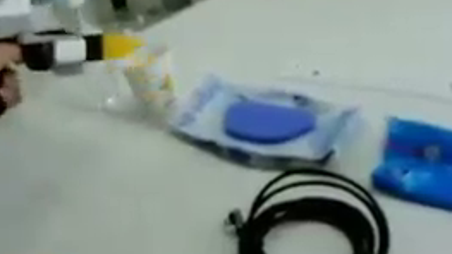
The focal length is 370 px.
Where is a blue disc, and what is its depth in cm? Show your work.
Location: (255, 122)
Endpoints: (224, 122), (315, 122)
Span in pixels = 315 − 224 = 91 px
Physical span ≈ 10.2 cm
Depth = focal length × physical span ÷ span in pixels = 370 × 10.2 ÷ 91 = 41.5 cm
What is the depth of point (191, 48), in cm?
67.5
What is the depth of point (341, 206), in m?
0.28
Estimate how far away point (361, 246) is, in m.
0.25
